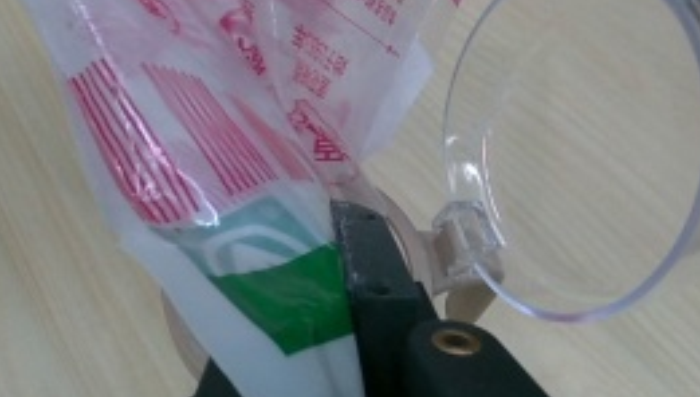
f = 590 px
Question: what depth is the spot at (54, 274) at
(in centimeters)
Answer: The camera is 25.1 cm from the spot at (54, 274).

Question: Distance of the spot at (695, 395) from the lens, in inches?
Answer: The spot at (695, 395) sits about 10.6 in away.

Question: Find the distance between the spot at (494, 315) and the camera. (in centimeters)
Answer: It's about 27.4 cm away.

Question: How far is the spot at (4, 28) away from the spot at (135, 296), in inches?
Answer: I get 7.7 in.

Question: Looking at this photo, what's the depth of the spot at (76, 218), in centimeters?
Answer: Its depth is about 26.7 cm.

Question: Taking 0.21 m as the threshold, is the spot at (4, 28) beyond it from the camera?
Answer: yes

